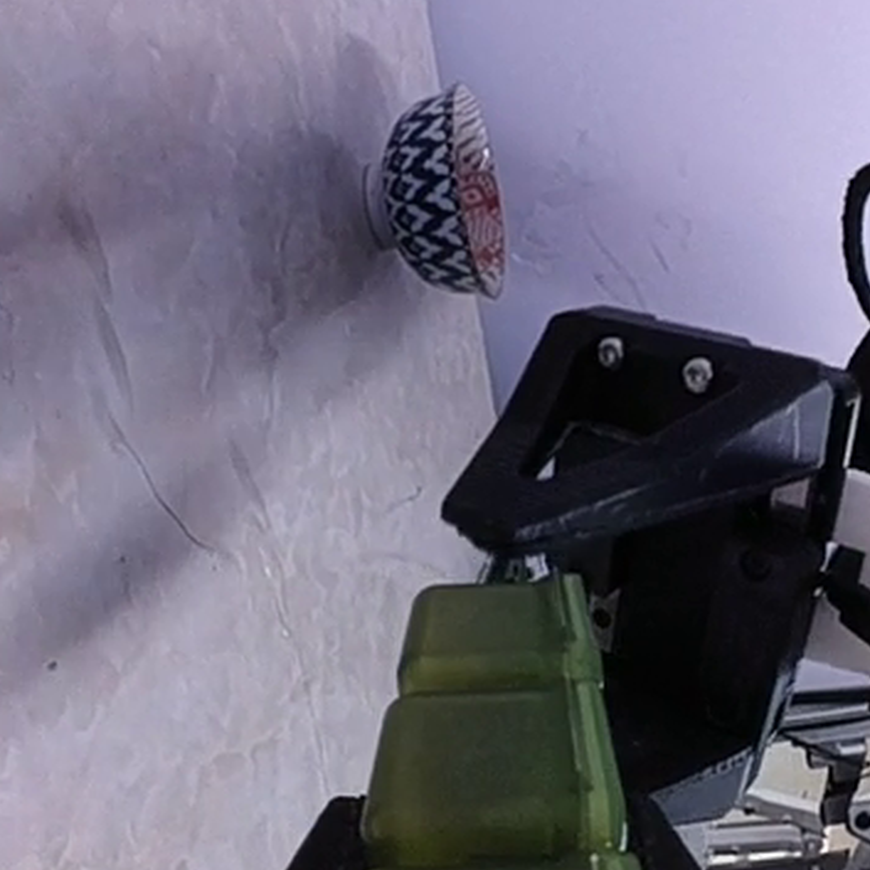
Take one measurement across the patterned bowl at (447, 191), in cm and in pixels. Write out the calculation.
Physical size ≈ 9.6 cm
Edge pixels: (416, 101), (447, 288)
Size in the image = √((447 − 416)² + (288 − 101)²) = 190 px
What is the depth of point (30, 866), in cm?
15.1
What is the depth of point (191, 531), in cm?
24.2
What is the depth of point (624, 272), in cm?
74.6
